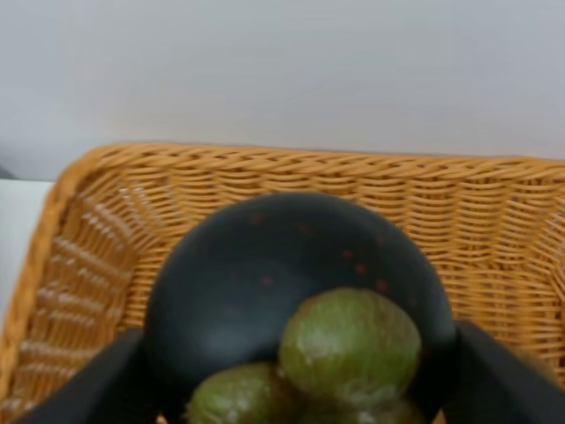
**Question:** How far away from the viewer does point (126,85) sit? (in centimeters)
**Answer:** 27.5 centimetres

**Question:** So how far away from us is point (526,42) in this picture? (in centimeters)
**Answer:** 20.8 centimetres

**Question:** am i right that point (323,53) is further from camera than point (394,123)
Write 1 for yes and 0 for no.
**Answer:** 0

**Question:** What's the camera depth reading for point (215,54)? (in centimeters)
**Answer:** 24.3 centimetres

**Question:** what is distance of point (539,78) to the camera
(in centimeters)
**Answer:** 22.2 centimetres

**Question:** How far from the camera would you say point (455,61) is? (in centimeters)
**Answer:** 22.3 centimetres

